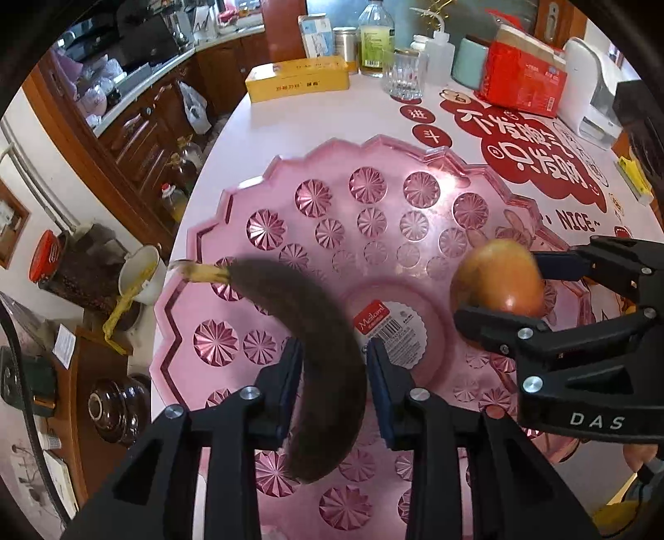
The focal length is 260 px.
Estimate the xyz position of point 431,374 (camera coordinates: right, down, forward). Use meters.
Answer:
(0.072, 0.065, 0.163)

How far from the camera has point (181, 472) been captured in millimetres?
45

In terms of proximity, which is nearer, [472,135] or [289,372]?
[289,372]

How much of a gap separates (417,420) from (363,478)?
83mm

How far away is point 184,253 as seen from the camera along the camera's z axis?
0.225 metres

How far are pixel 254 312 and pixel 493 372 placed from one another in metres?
0.182

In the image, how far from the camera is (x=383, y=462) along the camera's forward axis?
123mm

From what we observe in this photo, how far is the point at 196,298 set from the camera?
0.141 metres

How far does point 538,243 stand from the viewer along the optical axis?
0.138 metres

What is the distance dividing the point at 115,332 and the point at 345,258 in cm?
119.8

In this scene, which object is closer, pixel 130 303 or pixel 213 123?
pixel 130 303

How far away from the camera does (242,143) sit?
30.1 cm

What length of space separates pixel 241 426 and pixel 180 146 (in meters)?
1.550

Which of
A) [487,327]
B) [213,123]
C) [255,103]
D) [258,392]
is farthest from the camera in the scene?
[213,123]

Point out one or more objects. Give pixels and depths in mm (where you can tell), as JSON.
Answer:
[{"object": "mango", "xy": [498, 282], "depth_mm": 108}, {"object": "white appliance", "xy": [593, 91]}, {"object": "red carton", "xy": [525, 79]}, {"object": "pink cut-glass fruit bowl", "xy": [373, 199]}, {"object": "glass tumbler", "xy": [404, 77]}, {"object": "yellow box", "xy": [296, 79], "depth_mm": 335}]

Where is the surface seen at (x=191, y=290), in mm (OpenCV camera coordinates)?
(-85, 6, 140)

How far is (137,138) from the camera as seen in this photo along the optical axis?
0.805m

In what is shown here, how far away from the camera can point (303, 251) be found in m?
0.187
